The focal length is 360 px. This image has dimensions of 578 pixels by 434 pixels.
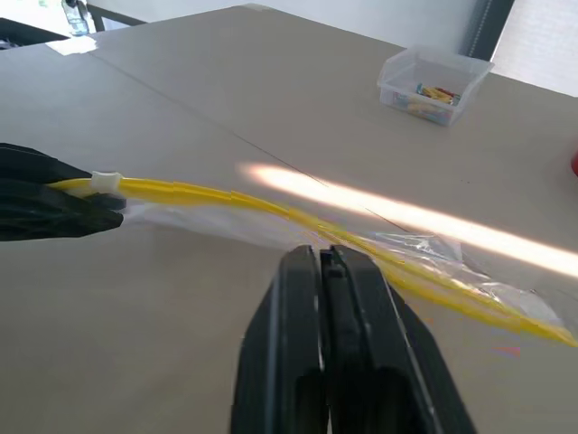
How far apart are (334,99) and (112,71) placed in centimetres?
29.9

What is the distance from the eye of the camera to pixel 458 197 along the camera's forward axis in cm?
30.1

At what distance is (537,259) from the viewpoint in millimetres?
251

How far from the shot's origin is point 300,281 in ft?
0.24

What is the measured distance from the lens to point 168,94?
0.42 metres

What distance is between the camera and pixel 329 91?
450 millimetres

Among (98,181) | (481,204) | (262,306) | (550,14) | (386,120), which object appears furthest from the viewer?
(550,14)

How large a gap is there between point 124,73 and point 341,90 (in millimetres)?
289

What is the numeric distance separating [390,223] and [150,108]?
29.3cm

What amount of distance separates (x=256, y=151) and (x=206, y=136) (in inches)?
2.27

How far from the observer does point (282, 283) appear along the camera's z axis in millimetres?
72

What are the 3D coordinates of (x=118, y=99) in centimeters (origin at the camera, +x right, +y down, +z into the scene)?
(-19.5, -13.9, 41.1)

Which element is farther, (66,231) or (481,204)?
(481,204)

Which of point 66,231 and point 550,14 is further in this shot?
point 550,14

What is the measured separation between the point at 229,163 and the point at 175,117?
0.364 feet

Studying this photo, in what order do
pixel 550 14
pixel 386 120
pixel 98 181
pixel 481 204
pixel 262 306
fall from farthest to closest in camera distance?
pixel 550 14
pixel 386 120
pixel 481 204
pixel 98 181
pixel 262 306

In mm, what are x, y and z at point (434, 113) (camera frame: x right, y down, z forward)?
(166, -118, 395)

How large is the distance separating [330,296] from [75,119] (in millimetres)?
397

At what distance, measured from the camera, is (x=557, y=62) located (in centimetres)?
69.3

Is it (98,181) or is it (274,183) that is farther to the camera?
(274,183)

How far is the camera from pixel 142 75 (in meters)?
0.47

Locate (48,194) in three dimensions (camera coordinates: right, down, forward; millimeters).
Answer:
(-89, -9, 132)

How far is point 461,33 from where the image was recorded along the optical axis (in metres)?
0.76
